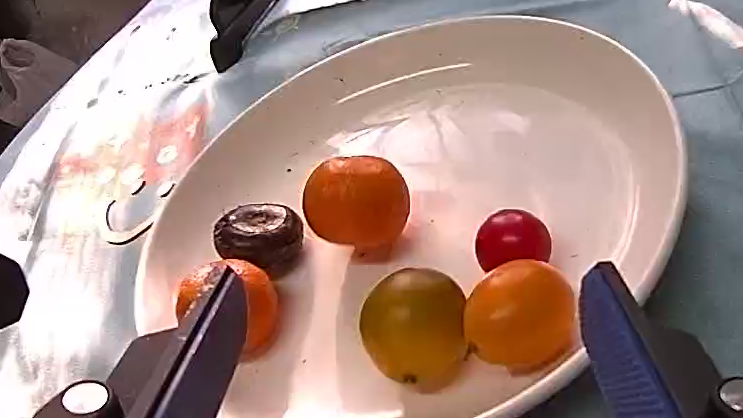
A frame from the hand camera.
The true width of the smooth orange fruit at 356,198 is 4.7 centimeters.
